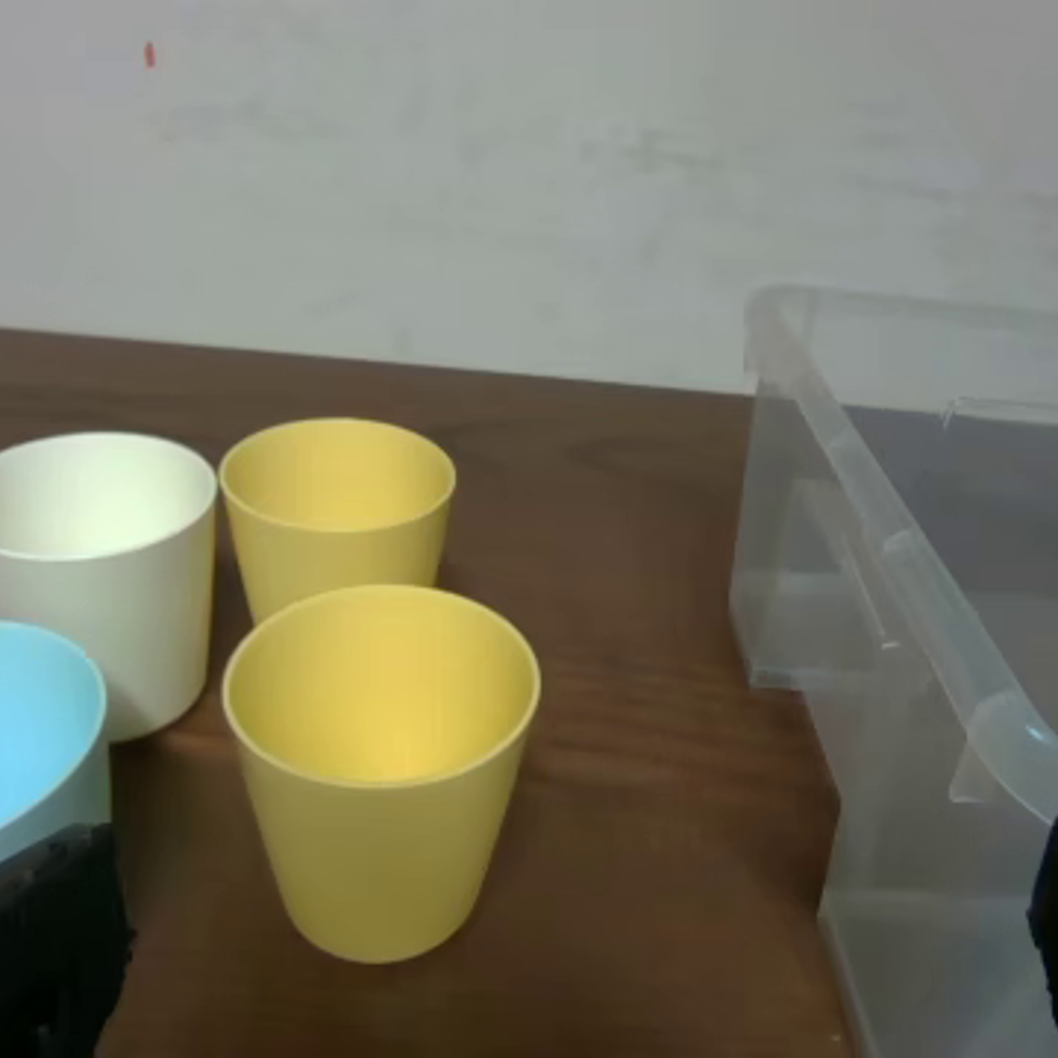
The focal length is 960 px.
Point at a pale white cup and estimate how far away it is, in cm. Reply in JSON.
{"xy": [80, 509], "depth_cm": 32.5}
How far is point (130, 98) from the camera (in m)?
0.518
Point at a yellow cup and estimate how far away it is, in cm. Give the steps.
Position in the image: (383, 680)
Edges: (352, 589), (452, 933)
Size in pixels = sqrt((452 - 352)^2 + (933 - 589)^2) = 358 px
Physical size: about 9.9 cm
Distance = focal length * physical size / size in pixels = 960 * 9.9 / 358 = 26.5 cm
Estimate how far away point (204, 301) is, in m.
0.578
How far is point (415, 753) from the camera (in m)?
0.282
